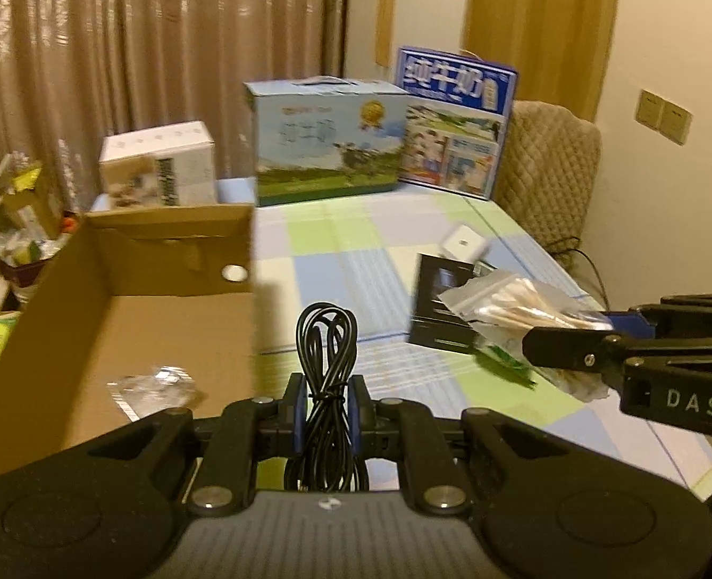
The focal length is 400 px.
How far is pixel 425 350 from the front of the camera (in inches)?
17.97

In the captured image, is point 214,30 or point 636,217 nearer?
point 636,217

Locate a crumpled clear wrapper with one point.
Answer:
(153, 391)

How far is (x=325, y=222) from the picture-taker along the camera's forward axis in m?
0.657

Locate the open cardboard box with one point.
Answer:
[125,322]

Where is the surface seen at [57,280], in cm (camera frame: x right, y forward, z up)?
(-29.9, 31.7, 0.8)

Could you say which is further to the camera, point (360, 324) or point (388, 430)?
point (360, 324)

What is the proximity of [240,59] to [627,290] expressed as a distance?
5.045ft

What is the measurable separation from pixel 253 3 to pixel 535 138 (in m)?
1.093

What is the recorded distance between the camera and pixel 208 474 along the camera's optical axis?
0.212ft

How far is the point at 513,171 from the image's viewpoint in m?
0.873

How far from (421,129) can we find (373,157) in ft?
0.415

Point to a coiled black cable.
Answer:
(328, 341)

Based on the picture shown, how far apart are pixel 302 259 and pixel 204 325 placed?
182 mm

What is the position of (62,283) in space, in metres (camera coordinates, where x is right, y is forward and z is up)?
(-0.300, 0.327, 0.006)

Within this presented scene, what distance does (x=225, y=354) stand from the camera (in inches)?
16.43

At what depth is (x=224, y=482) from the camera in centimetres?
6.3

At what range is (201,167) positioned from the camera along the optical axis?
0.573 metres

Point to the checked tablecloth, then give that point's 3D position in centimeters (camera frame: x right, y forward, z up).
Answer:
(339, 247), at (-2.5, 60.4, 6.5)

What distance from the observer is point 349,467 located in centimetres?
12.5

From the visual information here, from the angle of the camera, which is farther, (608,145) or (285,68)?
(285,68)
